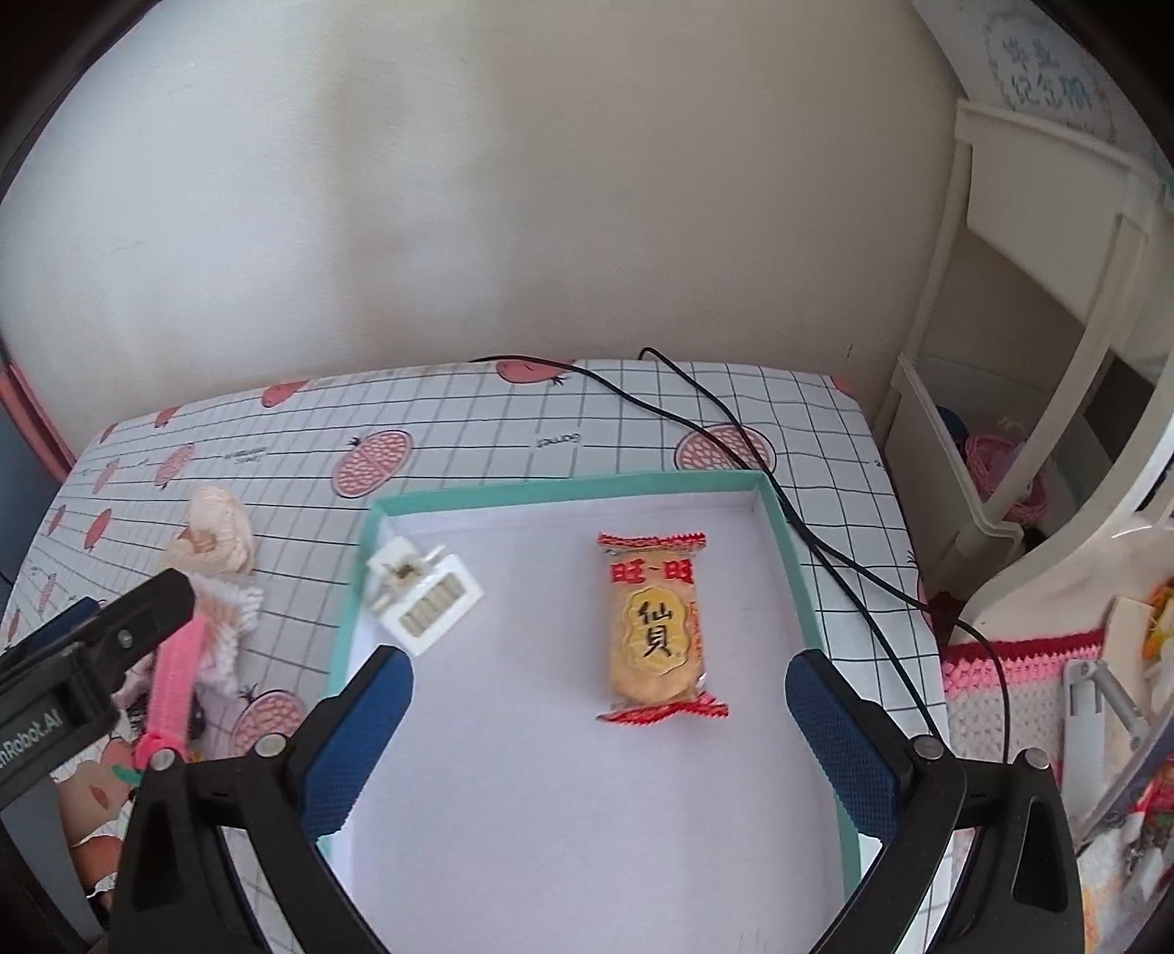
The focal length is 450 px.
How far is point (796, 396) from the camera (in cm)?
32.6
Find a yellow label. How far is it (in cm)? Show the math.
Position in the image: (654, 614)
Edge pixels: (625, 630), (685, 630)
Apparent size = 685 - 625 = 60 px
Actual size: about 2.6 cm
Distance = focal length * actual size / apparent size = 450 * 2.6 / 60 = 19.5 cm
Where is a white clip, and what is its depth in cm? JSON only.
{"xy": [417, 597], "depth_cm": 20.1}
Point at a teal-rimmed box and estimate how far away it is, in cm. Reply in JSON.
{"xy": [666, 481], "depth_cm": 24.8}
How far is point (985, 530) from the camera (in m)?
0.228
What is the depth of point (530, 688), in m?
0.204
